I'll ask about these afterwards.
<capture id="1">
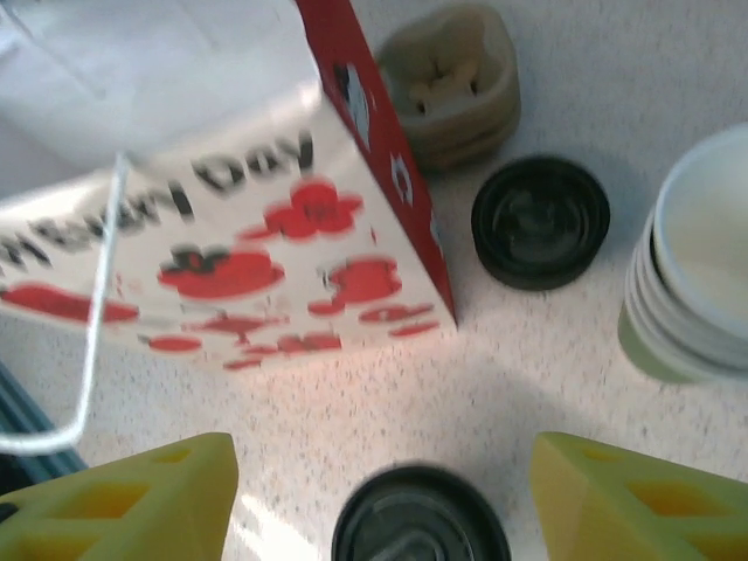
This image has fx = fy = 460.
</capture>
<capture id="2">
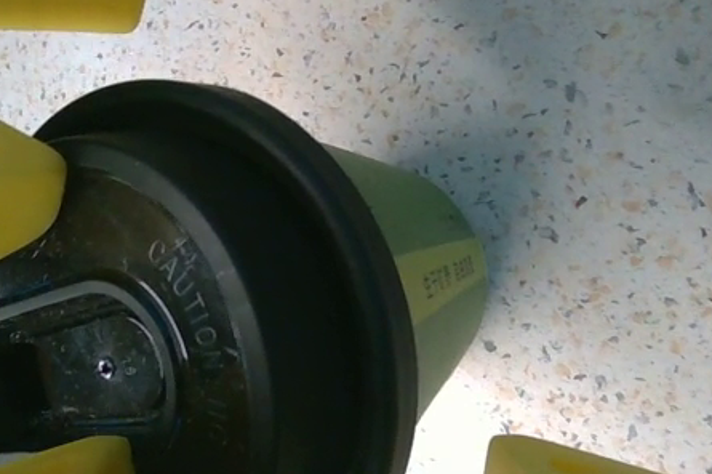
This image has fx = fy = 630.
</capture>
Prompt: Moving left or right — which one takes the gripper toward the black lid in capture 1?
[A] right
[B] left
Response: A

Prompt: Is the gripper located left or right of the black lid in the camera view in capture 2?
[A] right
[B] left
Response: A

